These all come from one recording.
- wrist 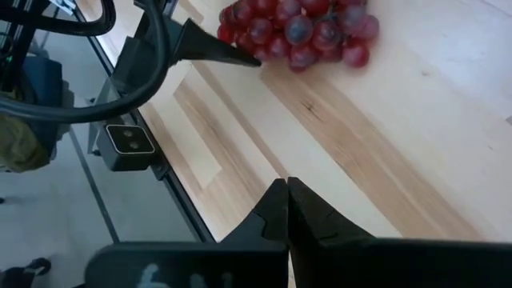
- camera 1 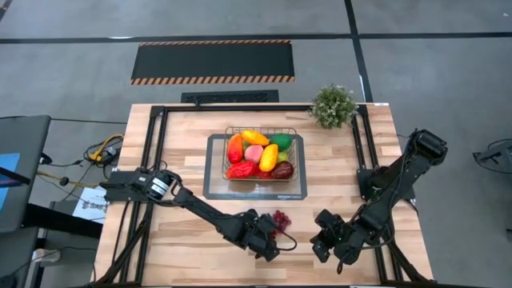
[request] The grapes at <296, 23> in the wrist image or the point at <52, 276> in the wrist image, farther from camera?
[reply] the point at <52, 276> in the wrist image
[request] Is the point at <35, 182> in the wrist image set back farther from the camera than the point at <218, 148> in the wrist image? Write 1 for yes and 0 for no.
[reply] 1
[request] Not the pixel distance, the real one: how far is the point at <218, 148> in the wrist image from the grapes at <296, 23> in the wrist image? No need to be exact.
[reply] 13 cm
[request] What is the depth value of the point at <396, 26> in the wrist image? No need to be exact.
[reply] 18 cm
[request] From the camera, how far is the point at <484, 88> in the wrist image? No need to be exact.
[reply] 15 cm
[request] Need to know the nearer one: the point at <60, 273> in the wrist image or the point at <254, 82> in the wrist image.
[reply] the point at <254, 82> in the wrist image
